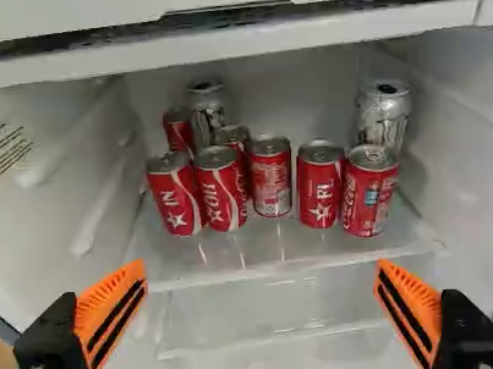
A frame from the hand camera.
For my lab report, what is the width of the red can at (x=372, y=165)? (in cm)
5.1 cm

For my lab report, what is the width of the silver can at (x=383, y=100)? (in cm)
6.2 cm

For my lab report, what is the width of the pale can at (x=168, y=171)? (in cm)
5.5 cm

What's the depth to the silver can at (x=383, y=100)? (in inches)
12.8 in

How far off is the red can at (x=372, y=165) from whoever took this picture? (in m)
0.314 m

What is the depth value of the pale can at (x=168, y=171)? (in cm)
33.4 cm

